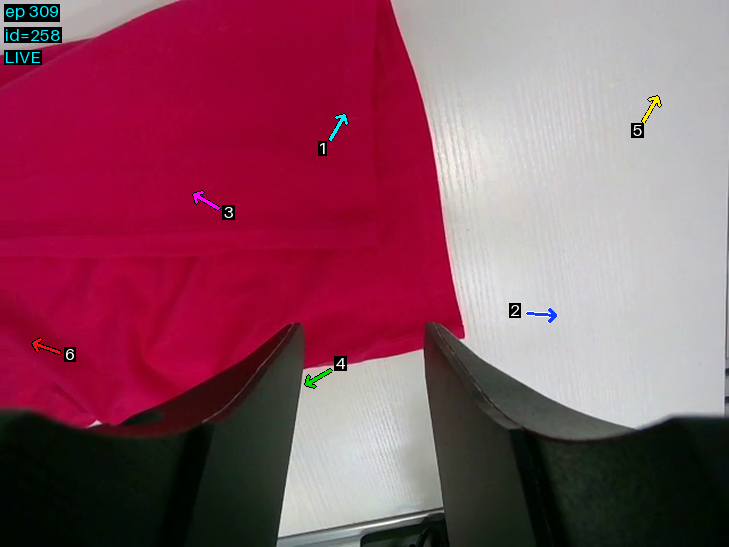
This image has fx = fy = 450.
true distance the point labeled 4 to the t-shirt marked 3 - 17.7 cm
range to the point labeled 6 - 35.5 cm
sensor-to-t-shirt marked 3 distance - 31.9 cm
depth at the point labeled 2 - 35.8 cm
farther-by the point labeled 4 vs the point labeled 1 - 7.2 cm
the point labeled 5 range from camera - 30.8 cm
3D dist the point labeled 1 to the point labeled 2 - 22.6 cm
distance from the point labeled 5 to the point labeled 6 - 50.8 cm
